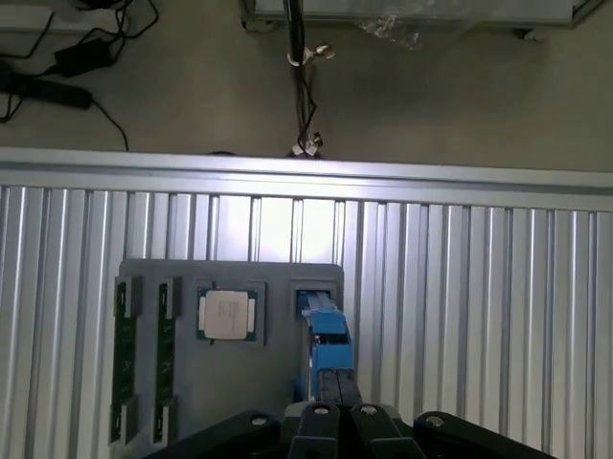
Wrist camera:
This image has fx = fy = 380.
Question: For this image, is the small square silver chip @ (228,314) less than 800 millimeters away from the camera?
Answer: Yep

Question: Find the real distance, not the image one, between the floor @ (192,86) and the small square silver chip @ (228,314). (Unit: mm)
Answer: 1095 millimeters

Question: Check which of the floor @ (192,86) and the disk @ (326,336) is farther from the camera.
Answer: The floor

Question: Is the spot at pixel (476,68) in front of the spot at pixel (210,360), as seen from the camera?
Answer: Nope

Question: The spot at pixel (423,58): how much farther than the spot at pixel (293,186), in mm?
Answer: 878 millimeters

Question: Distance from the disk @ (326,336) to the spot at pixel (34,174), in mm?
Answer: 330 millimeters

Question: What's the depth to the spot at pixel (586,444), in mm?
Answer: 344 millimeters

